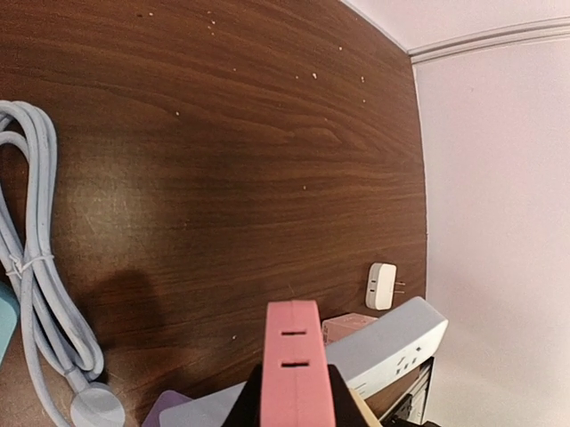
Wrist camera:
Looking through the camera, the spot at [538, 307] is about 17.1 in away.
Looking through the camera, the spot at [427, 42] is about 20.7 in away.
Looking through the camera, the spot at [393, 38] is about 19.7 in away.
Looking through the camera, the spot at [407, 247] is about 19.2 in away.
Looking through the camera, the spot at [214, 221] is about 9.2 in away.
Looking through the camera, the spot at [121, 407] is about 5.6 in away.
